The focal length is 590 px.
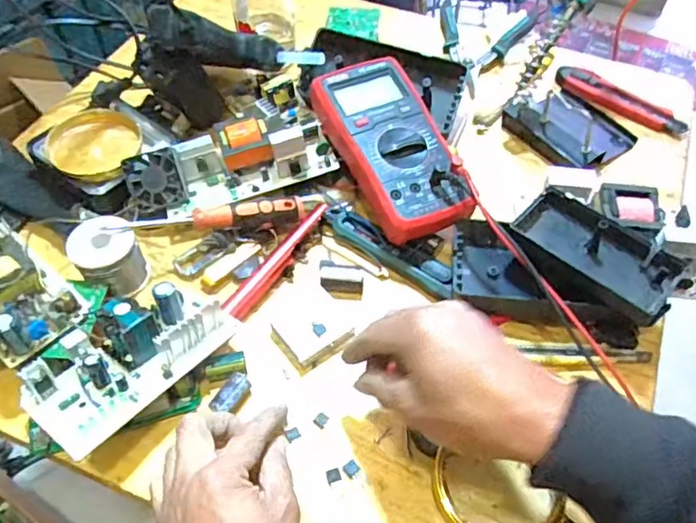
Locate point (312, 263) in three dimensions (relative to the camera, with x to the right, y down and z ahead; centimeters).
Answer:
(-3.2, 0.2, 53.0)

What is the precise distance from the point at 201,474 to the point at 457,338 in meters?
0.175

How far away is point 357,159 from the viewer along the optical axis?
1.701ft

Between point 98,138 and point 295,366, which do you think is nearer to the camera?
point 295,366

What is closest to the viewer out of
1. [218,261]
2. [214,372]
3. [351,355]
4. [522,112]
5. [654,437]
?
[654,437]

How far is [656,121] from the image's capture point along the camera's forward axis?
2.055 feet

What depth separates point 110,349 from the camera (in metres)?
0.440

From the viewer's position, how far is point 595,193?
52.8 centimetres

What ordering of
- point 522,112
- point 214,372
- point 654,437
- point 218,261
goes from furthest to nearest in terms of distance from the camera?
1. point 522,112
2. point 218,261
3. point 214,372
4. point 654,437

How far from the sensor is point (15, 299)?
1.477ft

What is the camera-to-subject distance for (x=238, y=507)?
0.345m

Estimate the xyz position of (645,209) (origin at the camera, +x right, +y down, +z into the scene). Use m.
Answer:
(0.259, -0.045, 0.505)

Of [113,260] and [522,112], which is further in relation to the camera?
[522,112]

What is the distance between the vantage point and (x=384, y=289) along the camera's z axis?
51.4cm

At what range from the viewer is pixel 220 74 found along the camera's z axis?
64.1 cm

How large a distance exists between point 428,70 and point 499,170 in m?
0.127

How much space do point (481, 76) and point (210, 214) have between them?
37.8 centimetres

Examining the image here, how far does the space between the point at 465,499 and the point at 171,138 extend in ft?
1.403

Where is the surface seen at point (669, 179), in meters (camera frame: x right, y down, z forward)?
(0.326, -0.084, 0.589)

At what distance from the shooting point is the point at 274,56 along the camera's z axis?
616 mm

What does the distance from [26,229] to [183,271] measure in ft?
0.532

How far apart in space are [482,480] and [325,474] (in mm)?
112

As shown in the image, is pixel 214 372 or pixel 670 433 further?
pixel 214 372
